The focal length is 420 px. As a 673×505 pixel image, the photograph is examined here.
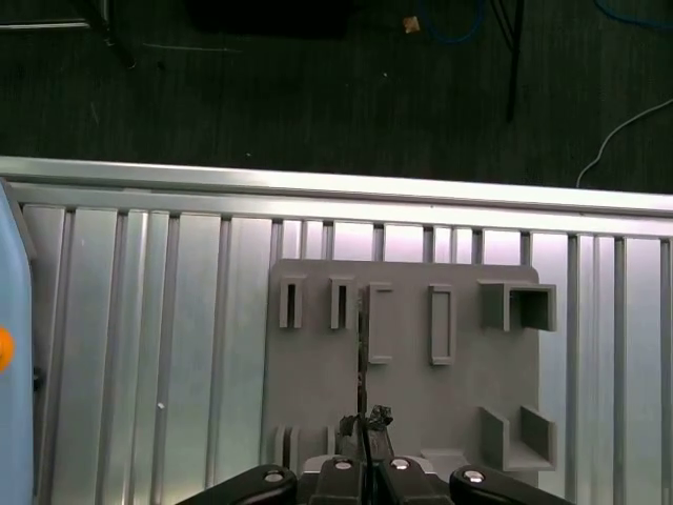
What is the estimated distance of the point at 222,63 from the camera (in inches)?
45.02

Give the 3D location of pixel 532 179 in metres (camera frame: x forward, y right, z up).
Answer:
(1.168, 0.557, 0.222)

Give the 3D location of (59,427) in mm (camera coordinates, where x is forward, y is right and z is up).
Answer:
(305, -204, -126)

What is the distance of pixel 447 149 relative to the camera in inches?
45.58

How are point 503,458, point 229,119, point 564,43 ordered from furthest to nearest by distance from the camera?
point 564,43, point 229,119, point 503,458

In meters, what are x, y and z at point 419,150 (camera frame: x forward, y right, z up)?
(1.152, 0.232, 0.296)

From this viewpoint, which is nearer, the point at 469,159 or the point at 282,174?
the point at 282,174

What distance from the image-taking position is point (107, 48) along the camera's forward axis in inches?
44.64

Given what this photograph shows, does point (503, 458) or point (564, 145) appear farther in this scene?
point (564, 145)

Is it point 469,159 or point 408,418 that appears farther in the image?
point 469,159

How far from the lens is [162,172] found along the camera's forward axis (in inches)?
12.58

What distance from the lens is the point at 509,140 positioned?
46.17 inches

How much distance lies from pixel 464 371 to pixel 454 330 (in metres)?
0.036

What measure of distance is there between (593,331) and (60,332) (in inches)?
16.34

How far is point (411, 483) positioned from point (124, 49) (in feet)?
4.212

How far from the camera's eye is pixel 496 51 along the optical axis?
119.4 cm

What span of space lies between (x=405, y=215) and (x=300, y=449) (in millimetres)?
195

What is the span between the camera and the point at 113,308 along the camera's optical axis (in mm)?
314

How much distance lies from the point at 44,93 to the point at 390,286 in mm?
1264

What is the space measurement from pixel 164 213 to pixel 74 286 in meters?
0.087

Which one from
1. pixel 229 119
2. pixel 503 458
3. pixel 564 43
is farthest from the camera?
pixel 564 43

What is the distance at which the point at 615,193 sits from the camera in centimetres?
33.7

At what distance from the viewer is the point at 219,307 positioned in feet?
1.039
